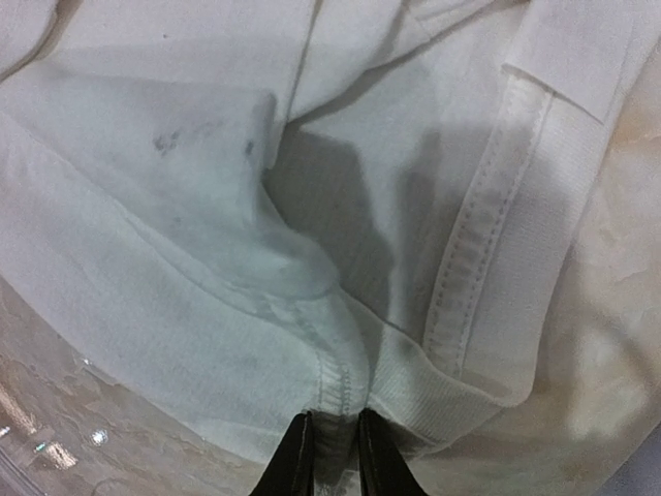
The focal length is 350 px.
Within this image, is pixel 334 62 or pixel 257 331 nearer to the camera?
pixel 334 62

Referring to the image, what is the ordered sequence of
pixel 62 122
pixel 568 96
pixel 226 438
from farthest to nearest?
pixel 226 438 > pixel 62 122 > pixel 568 96

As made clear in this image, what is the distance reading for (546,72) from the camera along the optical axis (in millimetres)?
61

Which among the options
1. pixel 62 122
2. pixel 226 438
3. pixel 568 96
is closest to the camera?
pixel 568 96

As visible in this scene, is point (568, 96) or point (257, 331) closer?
point (568, 96)

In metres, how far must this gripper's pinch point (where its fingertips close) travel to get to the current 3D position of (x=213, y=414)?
0.042

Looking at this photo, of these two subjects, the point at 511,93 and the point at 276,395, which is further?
the point at 276,395

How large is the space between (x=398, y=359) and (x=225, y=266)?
0.049 metres

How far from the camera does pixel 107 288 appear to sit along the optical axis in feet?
0.326

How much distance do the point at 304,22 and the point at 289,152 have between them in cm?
3.1

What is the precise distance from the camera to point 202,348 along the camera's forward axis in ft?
0.314

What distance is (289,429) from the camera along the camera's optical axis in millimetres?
82

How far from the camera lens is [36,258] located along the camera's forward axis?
0.102 metres

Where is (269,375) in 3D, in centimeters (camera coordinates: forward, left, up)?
(9.3, 1.8, -3.6)

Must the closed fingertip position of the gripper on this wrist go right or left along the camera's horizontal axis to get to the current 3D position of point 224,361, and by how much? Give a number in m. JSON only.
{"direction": "left", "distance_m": 0.032}

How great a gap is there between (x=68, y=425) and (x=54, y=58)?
17.9cm

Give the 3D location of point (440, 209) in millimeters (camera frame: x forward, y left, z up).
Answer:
(76, -24, 8)

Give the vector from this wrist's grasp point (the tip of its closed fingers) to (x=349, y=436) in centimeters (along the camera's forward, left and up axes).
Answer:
(-0.3, -0.4, -0.1)

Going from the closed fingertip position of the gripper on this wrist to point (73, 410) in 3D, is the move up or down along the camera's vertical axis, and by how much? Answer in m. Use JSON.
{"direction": "down", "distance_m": 0.030}

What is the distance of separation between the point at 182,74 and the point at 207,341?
73 millimetres

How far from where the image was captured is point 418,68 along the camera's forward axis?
2.63 inches

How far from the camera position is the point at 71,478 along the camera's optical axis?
0.538ft

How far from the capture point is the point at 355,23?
6.6 cm

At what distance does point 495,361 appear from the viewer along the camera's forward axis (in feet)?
0.264

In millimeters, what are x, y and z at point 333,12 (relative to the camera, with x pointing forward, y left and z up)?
(66, 0, 52)

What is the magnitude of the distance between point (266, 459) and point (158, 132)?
0.108 metres

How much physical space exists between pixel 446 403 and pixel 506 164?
6.2cm
